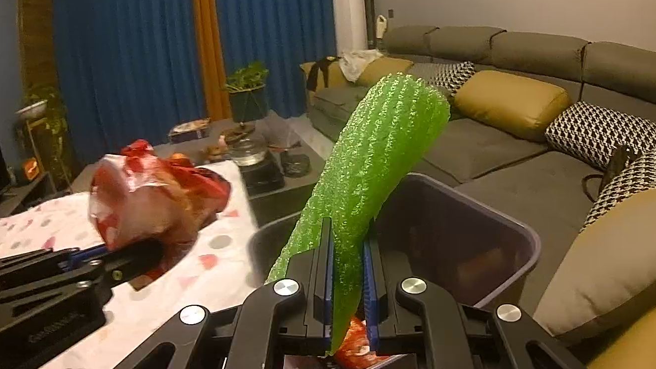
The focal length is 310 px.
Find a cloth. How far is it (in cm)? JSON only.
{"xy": [353, 62], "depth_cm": 270.3}
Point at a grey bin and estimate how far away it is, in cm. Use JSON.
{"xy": [461, 244], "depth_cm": 32.6}
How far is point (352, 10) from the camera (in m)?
3.085
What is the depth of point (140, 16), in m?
2.438
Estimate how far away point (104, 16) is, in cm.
223.2
